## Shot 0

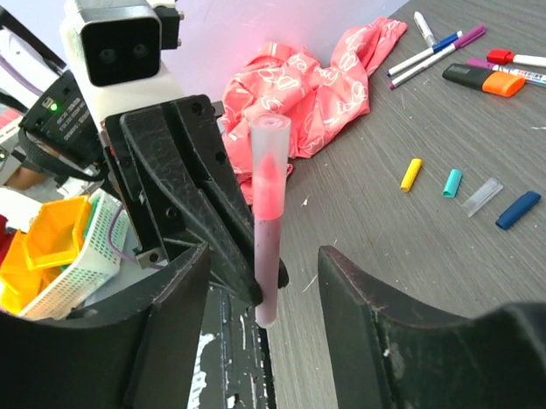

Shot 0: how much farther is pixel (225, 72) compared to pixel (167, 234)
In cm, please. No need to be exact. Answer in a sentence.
Measured from the camera, pixel (225, 72) sits behind pixel (167, 234) by 54 cm.
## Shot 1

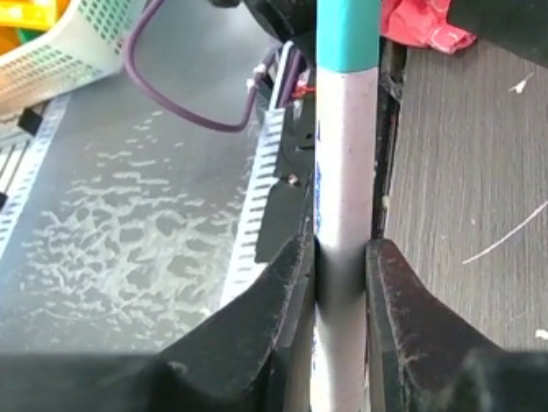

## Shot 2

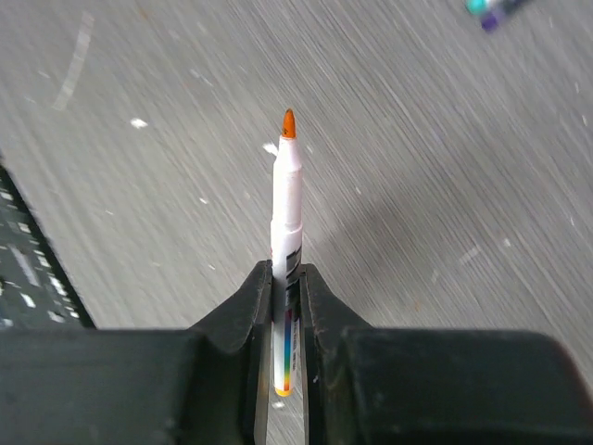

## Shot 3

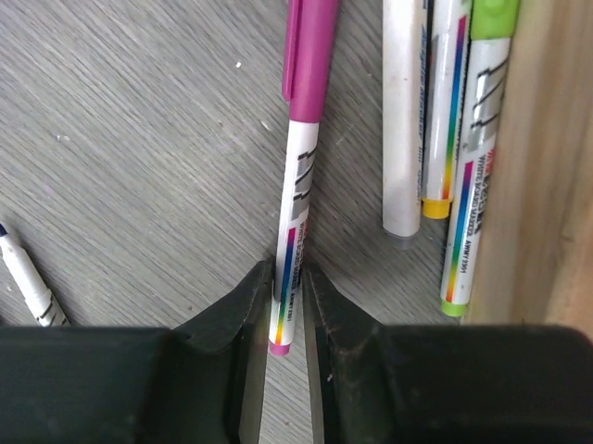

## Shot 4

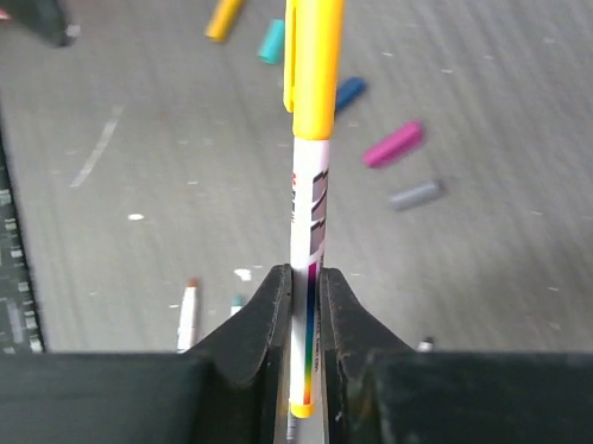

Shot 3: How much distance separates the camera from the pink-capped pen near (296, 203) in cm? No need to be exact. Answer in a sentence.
The distance from the camera to the pink-capped pen near (296, 203) is 13 cm.
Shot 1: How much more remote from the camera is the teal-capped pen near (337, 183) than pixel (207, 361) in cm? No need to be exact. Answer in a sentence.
The range offset of the teal-capped pen near (337, 183) beyond pixel (207, 361) is 5 cm.
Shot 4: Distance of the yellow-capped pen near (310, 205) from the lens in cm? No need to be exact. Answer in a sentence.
The estimated depth of the yellow-capped pen near (310, 205) from the camera is 13 cm.
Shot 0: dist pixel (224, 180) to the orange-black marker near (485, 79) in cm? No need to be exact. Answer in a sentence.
The real-world distance between pixel (224, 180) and the orange-black marker near (485, 79) is approximately 38 cm.
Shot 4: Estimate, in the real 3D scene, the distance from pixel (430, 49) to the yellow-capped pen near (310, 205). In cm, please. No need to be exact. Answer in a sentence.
The real-world distance between pixel (430, 49) and the yellow-capped pen near (310, 205) is approximately 23 cm.
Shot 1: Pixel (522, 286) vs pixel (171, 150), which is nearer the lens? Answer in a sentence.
Comparing how far pixel (522, 286) and pixel (171, 150) are from the camera, the nearer is pixel (522, 286).
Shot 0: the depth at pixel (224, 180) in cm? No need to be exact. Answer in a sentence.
Pixel (224, 180) is at a depth of 19 cm.
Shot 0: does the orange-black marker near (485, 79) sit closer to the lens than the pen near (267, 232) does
no
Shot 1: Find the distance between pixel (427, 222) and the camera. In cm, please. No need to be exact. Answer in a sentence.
The z-distance from the camera to pixel (427, 222) is 45 cm.
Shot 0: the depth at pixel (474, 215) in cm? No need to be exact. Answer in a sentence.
The picture puts pixel (474, 215) at a depth of 34 cm.
